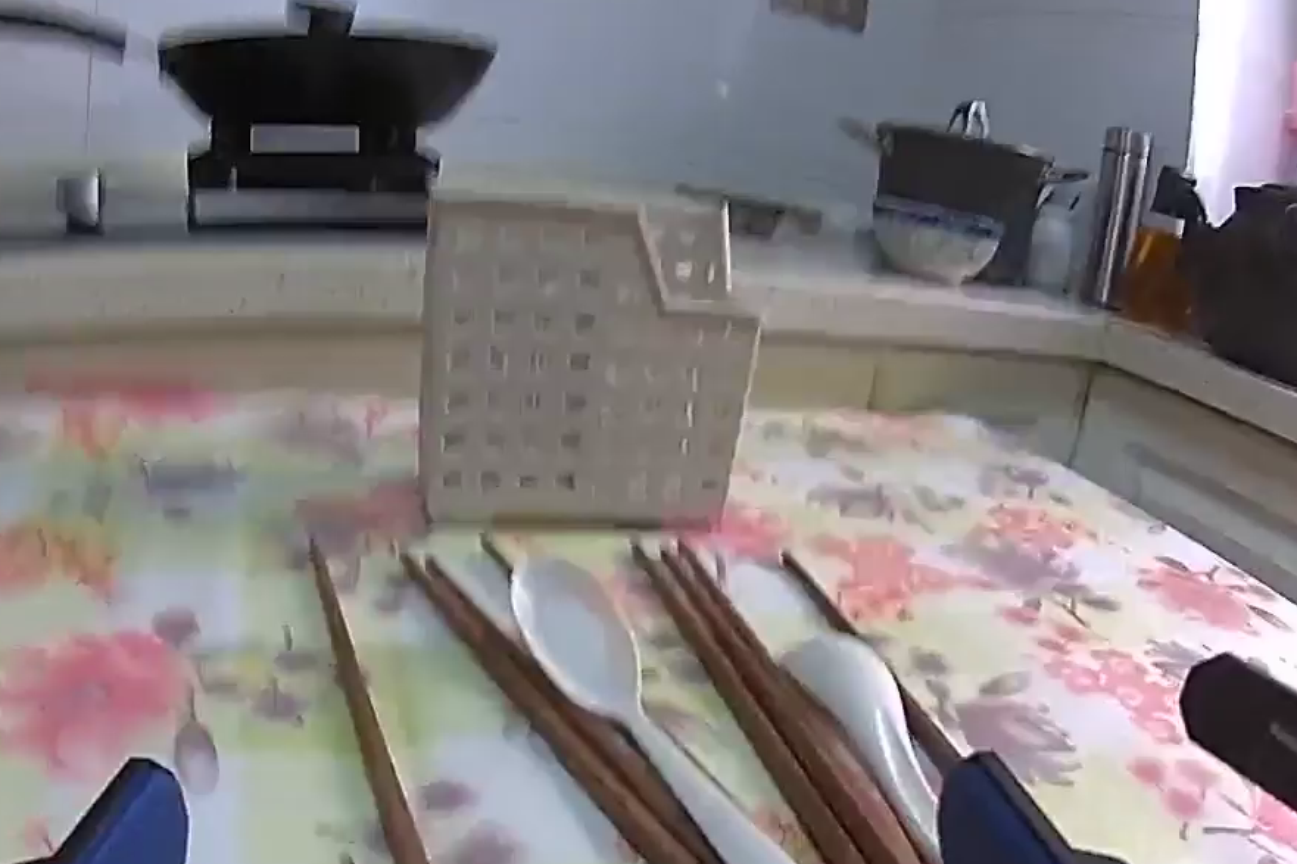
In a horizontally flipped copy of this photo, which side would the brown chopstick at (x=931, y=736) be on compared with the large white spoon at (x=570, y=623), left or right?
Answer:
Left.
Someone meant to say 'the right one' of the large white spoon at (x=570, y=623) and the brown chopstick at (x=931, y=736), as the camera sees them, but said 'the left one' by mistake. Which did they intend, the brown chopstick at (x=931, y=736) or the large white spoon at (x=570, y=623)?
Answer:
The brown chopstick.
